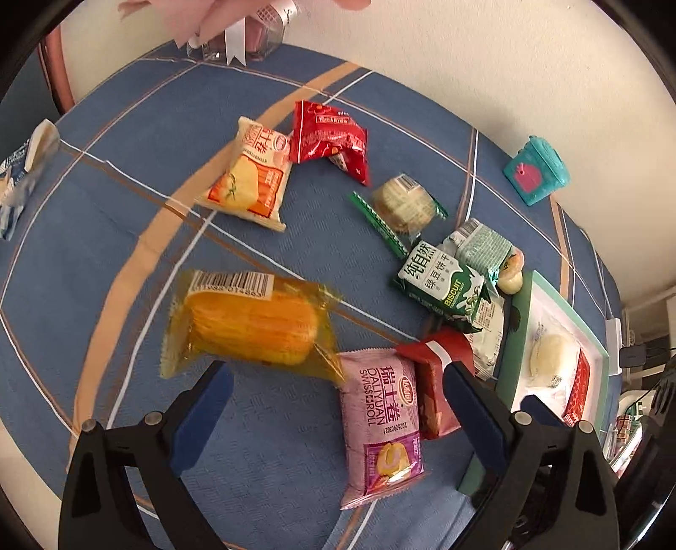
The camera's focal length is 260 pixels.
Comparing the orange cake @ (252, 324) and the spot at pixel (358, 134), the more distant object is the spot at pixel (358, 134).
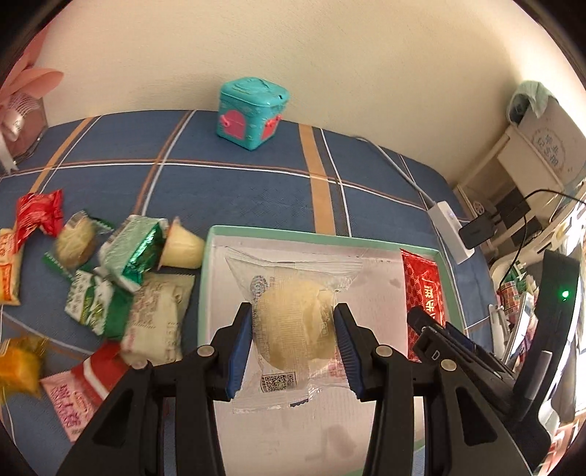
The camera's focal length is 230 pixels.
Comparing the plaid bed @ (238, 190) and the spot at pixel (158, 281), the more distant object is the plaid bed @ (238, 190).
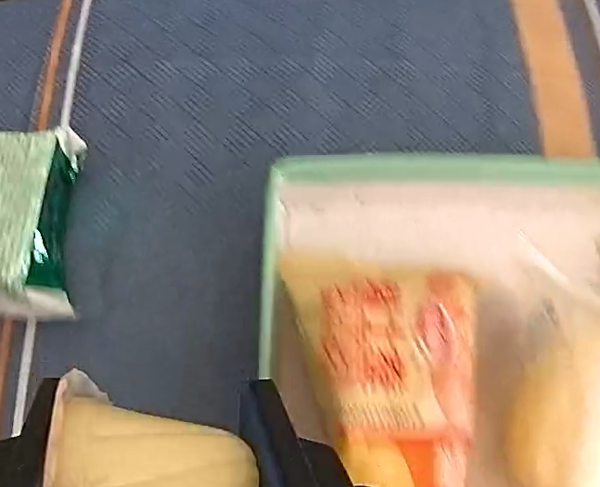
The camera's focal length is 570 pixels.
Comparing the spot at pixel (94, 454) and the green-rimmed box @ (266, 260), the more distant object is the green-rimmed box @ (266, 260).
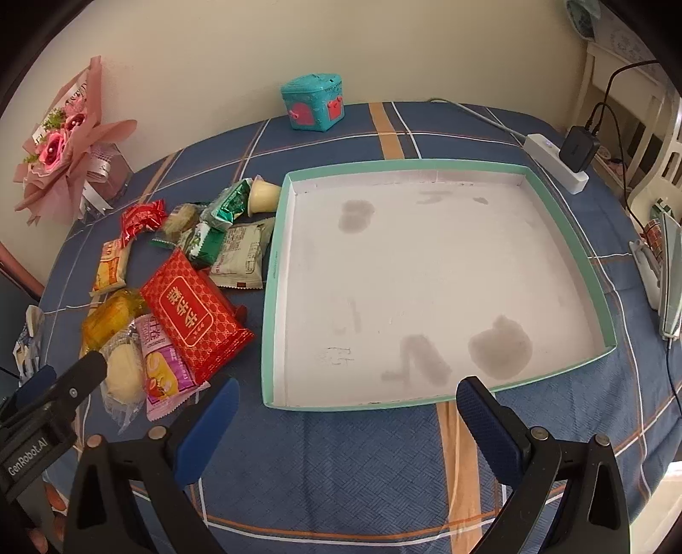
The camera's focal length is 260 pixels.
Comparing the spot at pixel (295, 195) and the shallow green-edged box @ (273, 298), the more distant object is the spot at pixel (295, 195).
